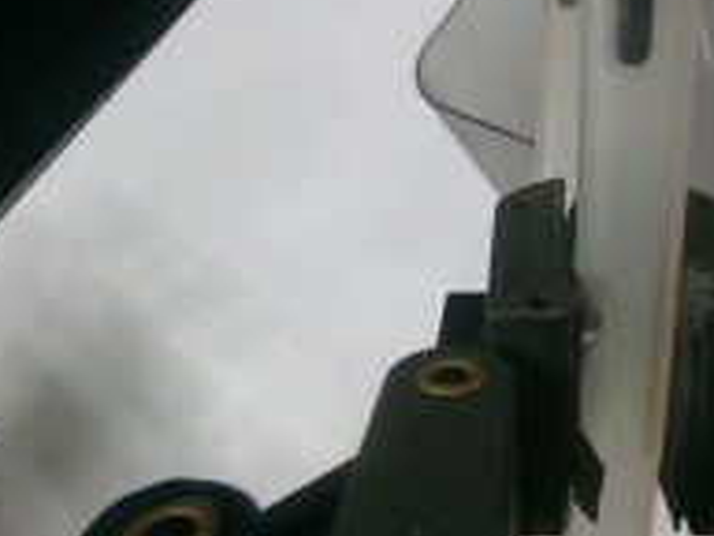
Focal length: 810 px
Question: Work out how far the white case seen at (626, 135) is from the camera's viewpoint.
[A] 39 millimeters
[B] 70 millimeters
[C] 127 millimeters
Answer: B

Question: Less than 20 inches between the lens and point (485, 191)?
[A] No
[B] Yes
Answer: B

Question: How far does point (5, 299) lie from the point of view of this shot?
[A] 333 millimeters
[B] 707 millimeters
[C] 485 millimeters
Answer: C

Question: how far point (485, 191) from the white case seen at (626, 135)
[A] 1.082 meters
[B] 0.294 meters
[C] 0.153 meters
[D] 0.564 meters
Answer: B

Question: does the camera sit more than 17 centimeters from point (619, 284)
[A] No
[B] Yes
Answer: A

